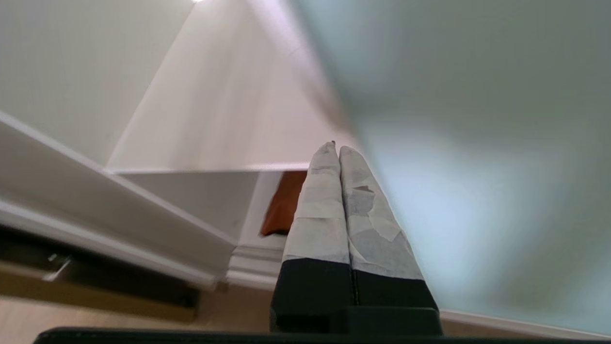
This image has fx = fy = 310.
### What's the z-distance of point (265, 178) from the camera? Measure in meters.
1.039 meters

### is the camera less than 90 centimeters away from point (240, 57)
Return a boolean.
true

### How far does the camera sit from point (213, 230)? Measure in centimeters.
88.3 centimeters

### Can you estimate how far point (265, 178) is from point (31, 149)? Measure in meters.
0.614 meters

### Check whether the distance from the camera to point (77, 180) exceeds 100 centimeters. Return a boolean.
false

